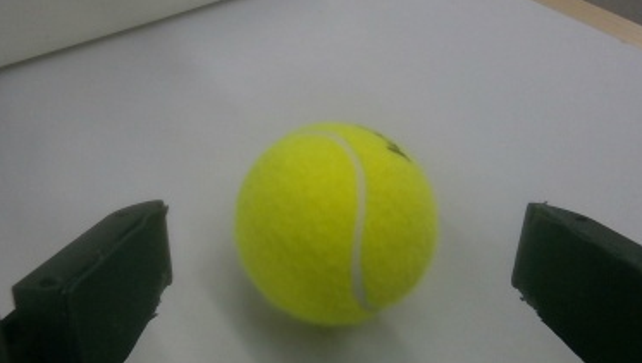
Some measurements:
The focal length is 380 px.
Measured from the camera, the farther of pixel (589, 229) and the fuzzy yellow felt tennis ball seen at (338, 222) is the fuzzy yellow felt tennis ball seen at (338, 222).
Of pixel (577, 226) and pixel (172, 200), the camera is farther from pixel (172, 200).
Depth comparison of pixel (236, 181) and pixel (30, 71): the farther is pixel (30, 71).
